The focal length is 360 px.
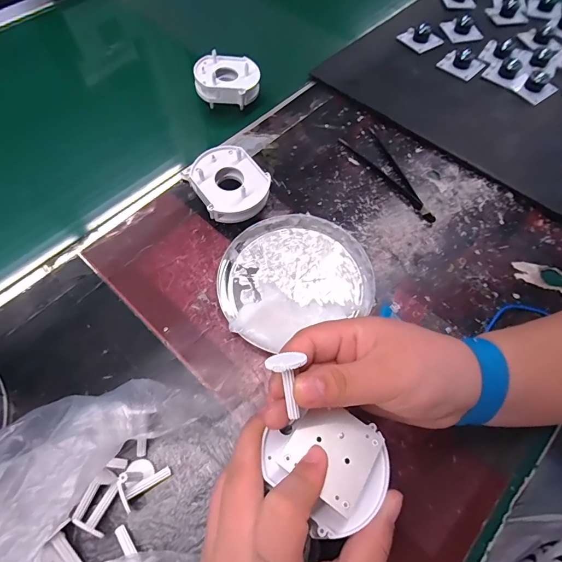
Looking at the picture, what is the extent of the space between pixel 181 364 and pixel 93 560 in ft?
0.421

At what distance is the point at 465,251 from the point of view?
1.072ft

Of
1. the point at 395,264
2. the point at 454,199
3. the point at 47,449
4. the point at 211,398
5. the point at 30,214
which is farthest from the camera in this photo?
the point at 30,214

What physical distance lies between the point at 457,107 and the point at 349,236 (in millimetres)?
218

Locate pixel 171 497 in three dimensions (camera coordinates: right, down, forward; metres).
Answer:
(-0.073, 0.143, 0.237)

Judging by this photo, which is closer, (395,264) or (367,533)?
(367,533)

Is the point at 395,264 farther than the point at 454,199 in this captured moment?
No

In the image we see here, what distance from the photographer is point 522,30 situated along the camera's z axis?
0.482 metres

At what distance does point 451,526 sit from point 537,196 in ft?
0.972

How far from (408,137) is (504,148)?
0.098 m

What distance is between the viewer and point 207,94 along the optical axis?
1.285ft

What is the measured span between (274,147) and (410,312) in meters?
0.222

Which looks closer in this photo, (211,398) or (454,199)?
(211,398)

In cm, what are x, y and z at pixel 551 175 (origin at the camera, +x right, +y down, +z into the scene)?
(26.8, -10.4, 35.5)

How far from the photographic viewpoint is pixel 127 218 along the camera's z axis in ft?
1.136

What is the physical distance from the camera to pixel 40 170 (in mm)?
713

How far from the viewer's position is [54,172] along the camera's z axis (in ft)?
2.390

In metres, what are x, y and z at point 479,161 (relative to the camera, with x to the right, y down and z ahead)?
(0.202, -0.121, 0.364)

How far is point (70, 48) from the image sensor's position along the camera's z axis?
2.097 feet

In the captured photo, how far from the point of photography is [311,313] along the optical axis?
0.281 metres

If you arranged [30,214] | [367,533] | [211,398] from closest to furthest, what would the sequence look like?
[367,533], [211,398], [30,214]

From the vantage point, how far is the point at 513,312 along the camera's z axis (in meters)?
0.300

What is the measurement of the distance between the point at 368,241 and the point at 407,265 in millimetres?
41
